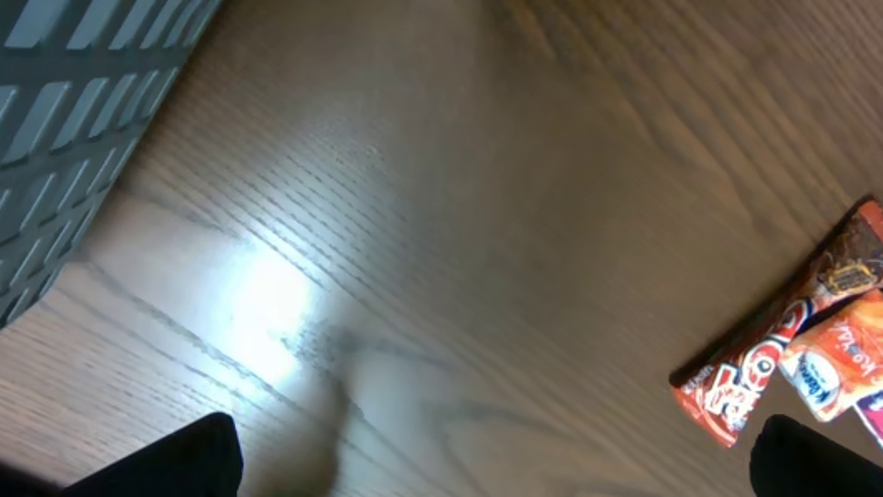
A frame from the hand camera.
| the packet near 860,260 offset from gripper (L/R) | right 22 centimetres |
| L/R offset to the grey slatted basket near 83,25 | left 10 centimetres |
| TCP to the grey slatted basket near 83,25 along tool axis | 8 centimetres |
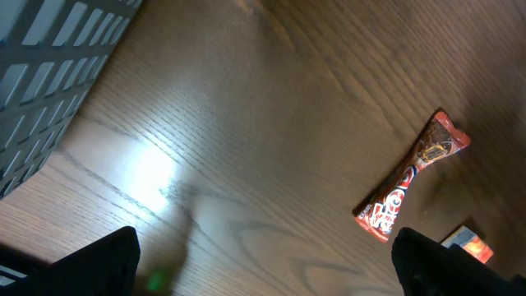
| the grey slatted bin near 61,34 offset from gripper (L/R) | left 11 centimetres |
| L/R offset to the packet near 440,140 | right 22 centimetres |
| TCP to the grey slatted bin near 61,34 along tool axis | 9 centimetres |
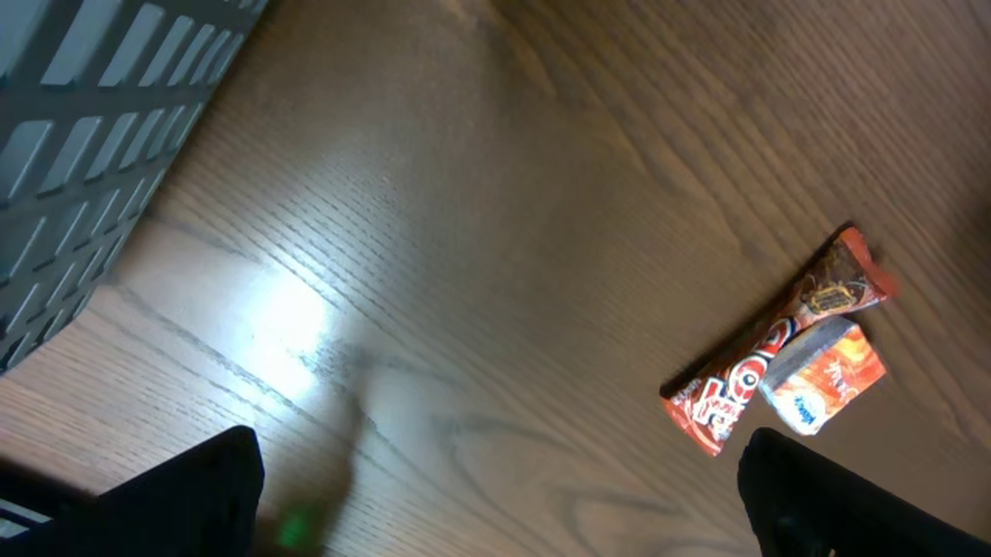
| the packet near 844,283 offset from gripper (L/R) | right 22 centimetres |
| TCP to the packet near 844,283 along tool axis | 22 centimetres |
